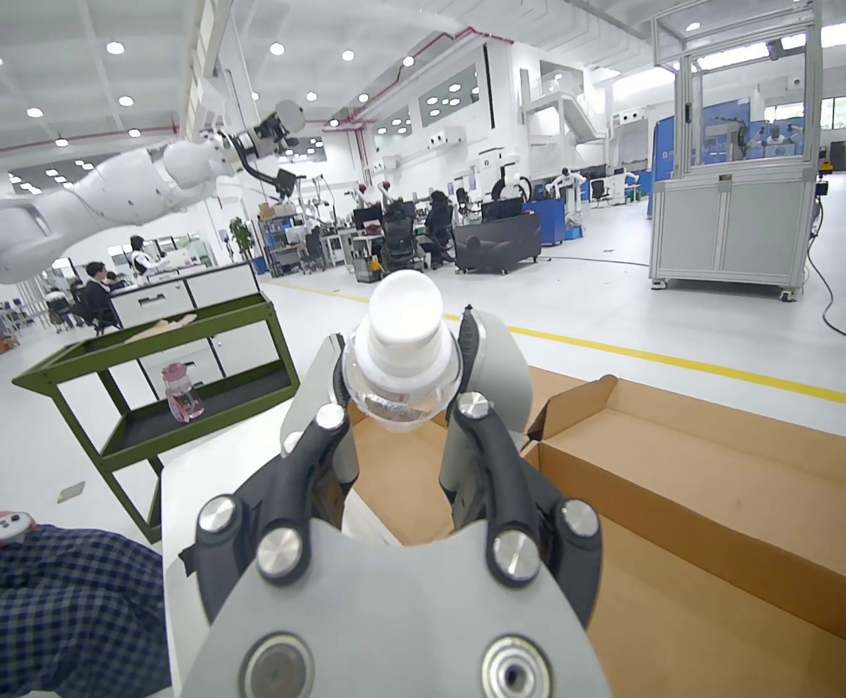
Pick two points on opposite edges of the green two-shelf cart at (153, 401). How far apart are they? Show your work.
True size ~ 69.7 cm
Edges: (89, 457), (270, 302)
Size in the image = sqrt((270 - 89)**2 + (457 - 302)**2) = 238 px
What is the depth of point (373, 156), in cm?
656.6
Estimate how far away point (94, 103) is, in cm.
469.2
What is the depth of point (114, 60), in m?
3.919
